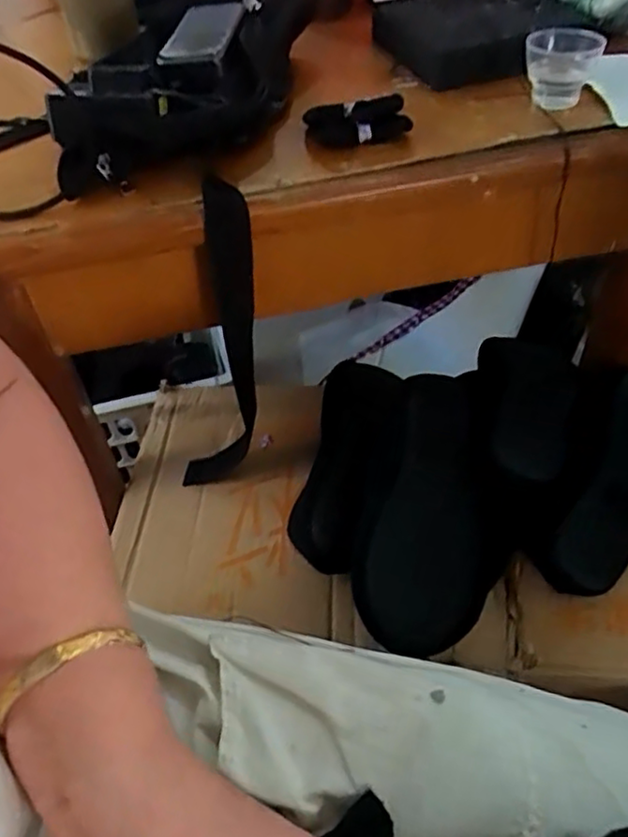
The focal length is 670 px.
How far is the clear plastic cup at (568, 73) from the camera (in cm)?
52.4
